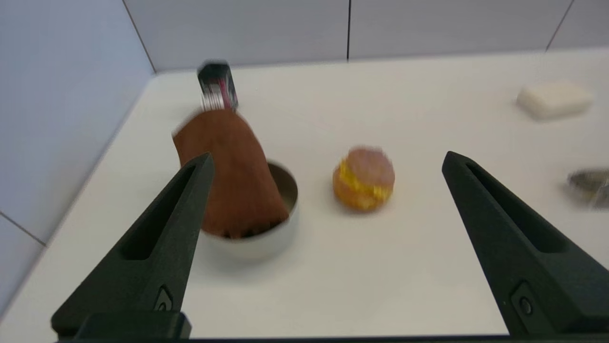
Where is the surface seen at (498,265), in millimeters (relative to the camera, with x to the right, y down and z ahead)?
(56, 27, 87)

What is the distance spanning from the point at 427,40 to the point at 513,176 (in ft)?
1.11

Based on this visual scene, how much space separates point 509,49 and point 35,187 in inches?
31.96

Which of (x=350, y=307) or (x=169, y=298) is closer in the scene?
(x=169, y=298)

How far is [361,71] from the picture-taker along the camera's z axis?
58.8cm

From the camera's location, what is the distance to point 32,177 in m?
0.36

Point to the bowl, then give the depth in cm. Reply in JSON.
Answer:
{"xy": [266, 240], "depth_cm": 29.6}

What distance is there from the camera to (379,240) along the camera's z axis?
1.115ft

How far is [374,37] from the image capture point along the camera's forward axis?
1.959ft

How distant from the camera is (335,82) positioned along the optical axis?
56.9 centimetres

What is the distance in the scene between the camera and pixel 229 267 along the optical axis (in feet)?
1.08

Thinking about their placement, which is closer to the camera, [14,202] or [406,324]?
[406,324]

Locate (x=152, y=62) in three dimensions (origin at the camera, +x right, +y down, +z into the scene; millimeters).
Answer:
(-312, -222, 637)

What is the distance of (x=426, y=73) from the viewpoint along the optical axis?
22.29 inches

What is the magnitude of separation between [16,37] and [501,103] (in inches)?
26.20

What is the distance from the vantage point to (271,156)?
1.471 ft

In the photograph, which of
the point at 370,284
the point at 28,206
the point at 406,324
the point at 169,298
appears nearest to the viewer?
the point at 169,298

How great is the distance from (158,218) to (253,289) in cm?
25.0
